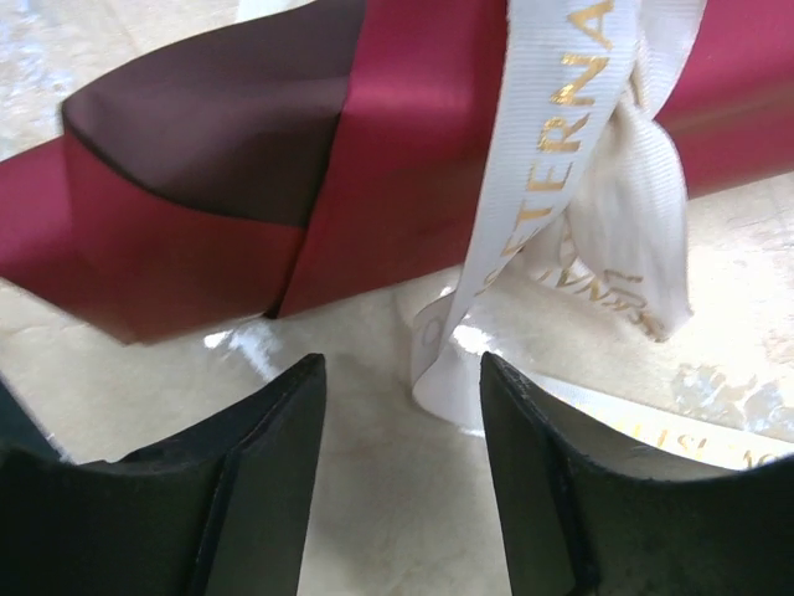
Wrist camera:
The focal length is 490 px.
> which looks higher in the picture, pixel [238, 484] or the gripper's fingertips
The gripper's fingertips
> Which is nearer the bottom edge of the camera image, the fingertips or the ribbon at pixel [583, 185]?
The fingertips
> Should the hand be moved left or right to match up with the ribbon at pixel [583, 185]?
Right
